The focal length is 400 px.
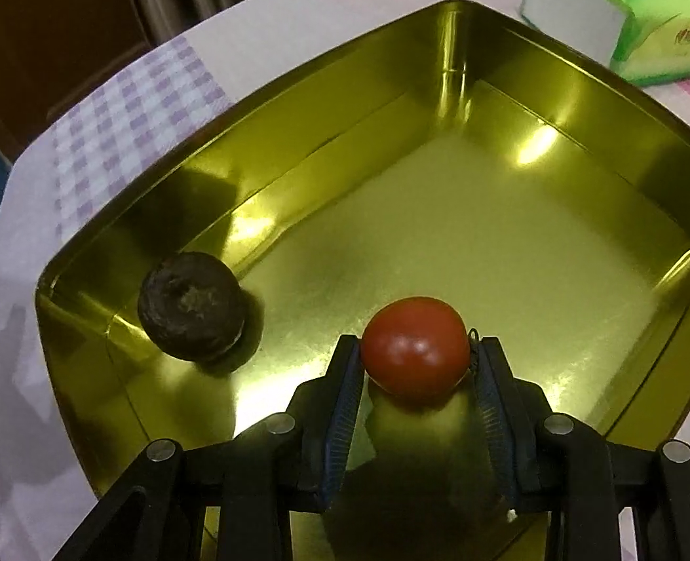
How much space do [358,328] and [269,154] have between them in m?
0.085

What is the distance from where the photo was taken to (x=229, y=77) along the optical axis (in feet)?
0.768

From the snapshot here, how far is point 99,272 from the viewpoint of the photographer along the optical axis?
5.82 inches

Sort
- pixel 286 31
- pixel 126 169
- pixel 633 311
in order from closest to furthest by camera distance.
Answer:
1. pixel 633 311
2. pixel 126 169
3. pixel 286 31

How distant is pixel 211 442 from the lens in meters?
0.142

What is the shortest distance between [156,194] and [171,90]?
0.144m

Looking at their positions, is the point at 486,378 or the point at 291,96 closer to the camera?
the point at 486,378

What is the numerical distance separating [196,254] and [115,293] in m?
0.053

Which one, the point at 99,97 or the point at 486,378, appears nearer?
the point at 486,378

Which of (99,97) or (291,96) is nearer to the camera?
(291,96)

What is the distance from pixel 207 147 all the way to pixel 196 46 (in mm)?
183

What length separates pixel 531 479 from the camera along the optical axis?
63 millimetres

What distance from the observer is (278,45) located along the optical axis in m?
0.241

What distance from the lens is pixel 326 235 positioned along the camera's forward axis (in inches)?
6.69

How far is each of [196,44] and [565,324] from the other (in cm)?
31.3

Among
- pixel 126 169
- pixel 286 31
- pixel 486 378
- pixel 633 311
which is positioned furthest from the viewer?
pixel 286 31

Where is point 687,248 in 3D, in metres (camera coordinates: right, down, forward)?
(0.155, -0.011, 0.135)

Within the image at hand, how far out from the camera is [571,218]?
0.503ft

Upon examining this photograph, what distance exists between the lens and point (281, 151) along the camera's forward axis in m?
0.175

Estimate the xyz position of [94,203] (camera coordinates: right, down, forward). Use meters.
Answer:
(-0.154, -0.041, 0.207)

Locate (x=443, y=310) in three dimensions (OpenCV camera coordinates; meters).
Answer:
(0.028, 0.009, 0.113)

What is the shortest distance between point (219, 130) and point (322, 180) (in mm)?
55

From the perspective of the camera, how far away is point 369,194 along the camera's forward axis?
175 millimetres
